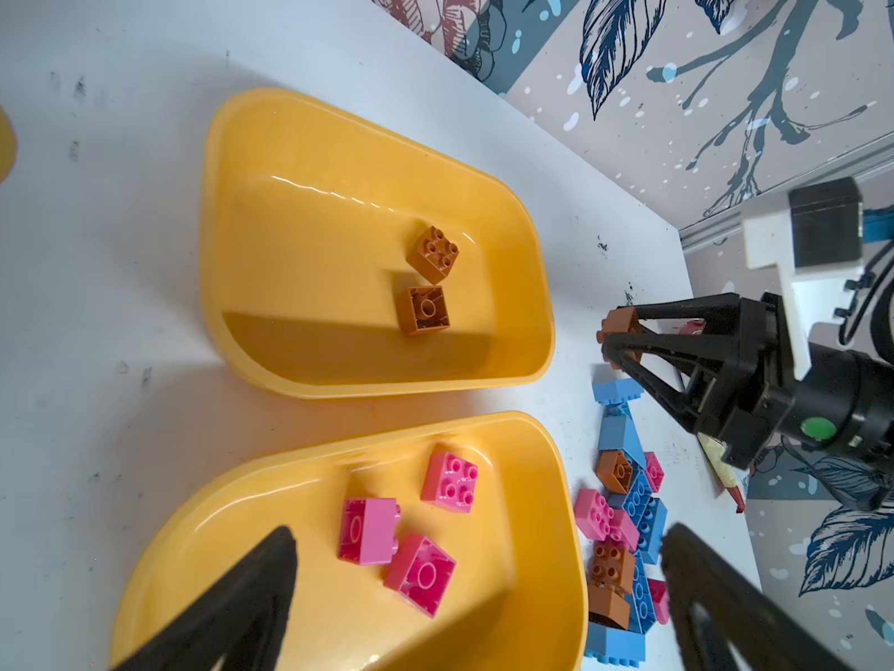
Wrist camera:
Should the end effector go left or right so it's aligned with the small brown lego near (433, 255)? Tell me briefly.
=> That's left.
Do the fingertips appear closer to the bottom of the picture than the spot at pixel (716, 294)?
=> Yes.
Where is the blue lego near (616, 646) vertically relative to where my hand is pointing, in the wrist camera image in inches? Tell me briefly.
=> Go 10.9 inches down.
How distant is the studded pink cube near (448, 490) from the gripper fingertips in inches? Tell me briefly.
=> Approximately 7.0 inches.
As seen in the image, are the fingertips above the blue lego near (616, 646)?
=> Yes.
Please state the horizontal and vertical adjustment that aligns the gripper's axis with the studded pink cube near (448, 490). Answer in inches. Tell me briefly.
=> Shift 0.8 inches left and 4.9 inches down.
